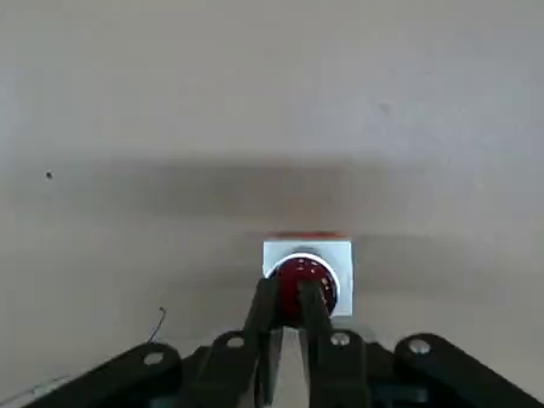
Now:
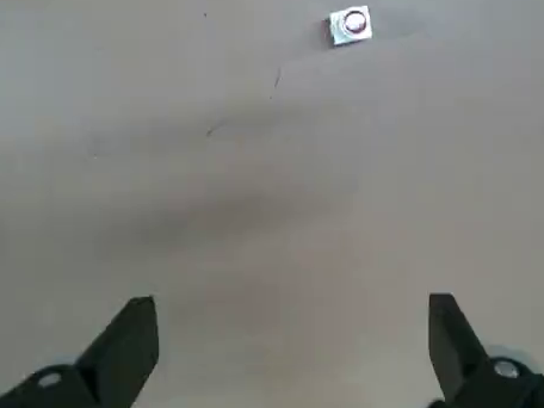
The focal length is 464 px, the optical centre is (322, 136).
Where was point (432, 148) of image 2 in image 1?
out of view
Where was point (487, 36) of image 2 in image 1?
out of view
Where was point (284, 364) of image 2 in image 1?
out of view
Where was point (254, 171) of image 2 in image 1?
out of view
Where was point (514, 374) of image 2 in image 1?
on the gripper
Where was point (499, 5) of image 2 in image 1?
out of view
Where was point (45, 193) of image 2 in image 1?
out of view
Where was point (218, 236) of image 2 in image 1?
out of view
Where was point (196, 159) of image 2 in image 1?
out of view
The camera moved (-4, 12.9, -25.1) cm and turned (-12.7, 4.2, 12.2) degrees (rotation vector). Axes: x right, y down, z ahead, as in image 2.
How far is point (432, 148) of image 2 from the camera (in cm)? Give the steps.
In image 1: out of view, so can't triangulate
Depth by eye ≈ 52.2 cm
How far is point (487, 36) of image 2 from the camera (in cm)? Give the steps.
In image 1: out of view, so can't triangulate
Depth by eye ≈ 50.4 cm
